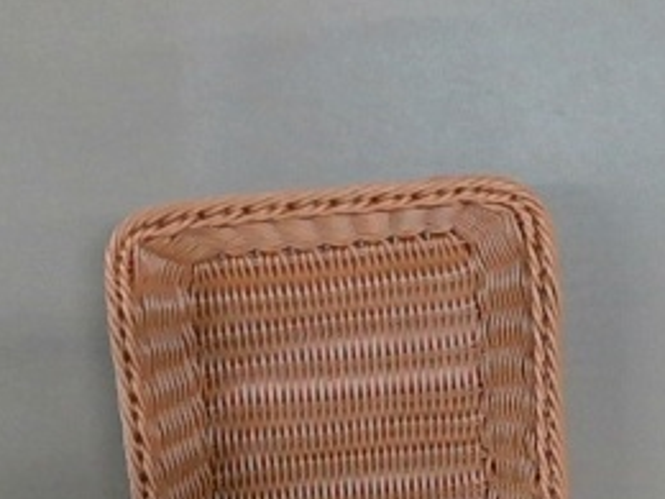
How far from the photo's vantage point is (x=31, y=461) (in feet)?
1.993

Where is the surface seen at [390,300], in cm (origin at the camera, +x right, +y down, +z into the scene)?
(3.5, 3.2, 59.3)

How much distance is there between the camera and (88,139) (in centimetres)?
59.7

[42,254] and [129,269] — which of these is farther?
[42,254]

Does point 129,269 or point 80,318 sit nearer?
point 129,269

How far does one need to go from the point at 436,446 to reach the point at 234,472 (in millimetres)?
125

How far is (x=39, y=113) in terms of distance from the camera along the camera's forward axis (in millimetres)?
597

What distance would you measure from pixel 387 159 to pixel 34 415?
26.4 cm

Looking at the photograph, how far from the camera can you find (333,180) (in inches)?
23.36

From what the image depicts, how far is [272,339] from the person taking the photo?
598 mm

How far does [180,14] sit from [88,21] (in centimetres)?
5.3

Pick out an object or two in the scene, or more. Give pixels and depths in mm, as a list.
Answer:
- basket [338,200]: 536 mm

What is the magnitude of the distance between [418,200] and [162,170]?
0.159 meters

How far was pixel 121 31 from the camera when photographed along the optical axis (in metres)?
0.593

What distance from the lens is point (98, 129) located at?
0.596 metres

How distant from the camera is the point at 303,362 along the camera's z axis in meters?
0.598

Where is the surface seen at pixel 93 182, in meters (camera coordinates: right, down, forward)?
(-0.140, -0.037, 0.598)
